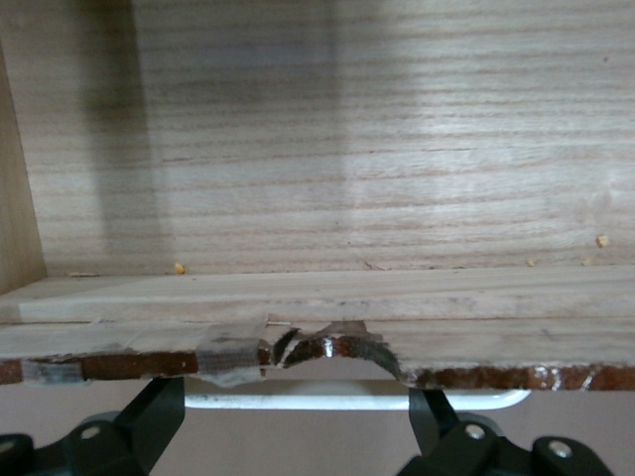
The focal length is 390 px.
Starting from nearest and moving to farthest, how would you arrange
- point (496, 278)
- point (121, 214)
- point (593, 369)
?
point (593, 369) → point (496, 278) → point (121, 214)

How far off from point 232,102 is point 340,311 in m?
0.112

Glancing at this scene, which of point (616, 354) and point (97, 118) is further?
point (97, 118)

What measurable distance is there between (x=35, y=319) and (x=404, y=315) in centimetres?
13.6

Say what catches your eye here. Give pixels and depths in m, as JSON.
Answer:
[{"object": "white handle", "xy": [357, 400], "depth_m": 0.177}]

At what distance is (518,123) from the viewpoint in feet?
0.578

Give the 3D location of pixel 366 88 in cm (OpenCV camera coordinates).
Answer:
(2.1, -7.1, 17.6)

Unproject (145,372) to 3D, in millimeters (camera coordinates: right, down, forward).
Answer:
(-51, 38, 111)

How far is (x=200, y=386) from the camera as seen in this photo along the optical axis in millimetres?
174

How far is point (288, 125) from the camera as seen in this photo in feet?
0.594

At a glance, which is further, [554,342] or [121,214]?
[121,214]

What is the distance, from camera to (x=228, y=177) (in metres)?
0.187

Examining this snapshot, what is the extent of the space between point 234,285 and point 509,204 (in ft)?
0.441

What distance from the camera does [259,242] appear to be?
19.1 cm

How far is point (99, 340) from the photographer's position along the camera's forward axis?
12.0cm

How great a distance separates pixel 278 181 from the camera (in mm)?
186

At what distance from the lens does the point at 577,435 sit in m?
0.294

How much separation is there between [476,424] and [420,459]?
0.030 m
